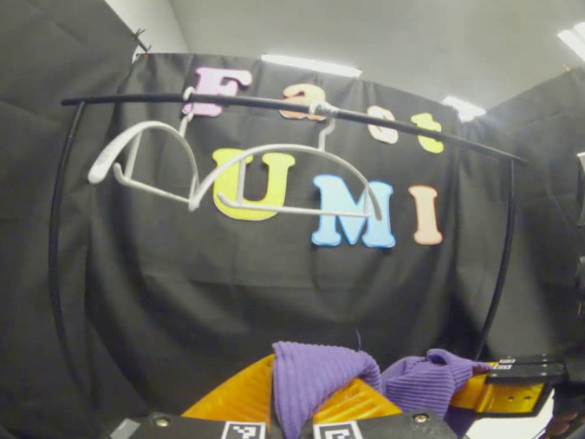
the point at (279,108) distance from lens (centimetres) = 40.9
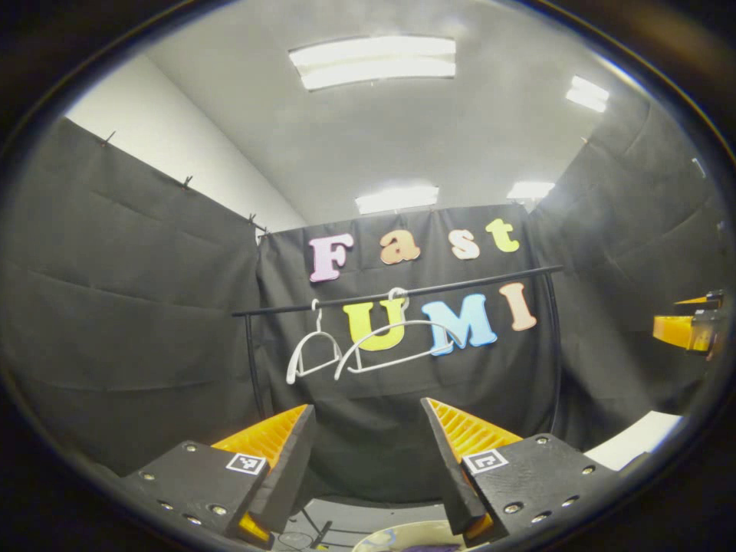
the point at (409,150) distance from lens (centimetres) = 226.1
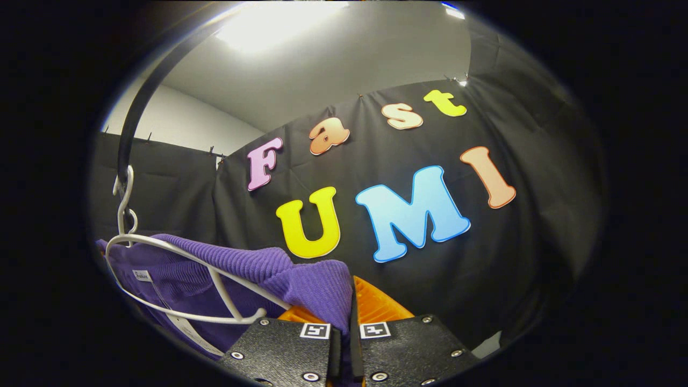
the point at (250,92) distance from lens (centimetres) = 150.5
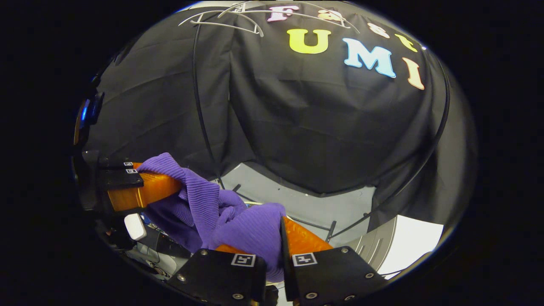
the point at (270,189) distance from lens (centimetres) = 112.6
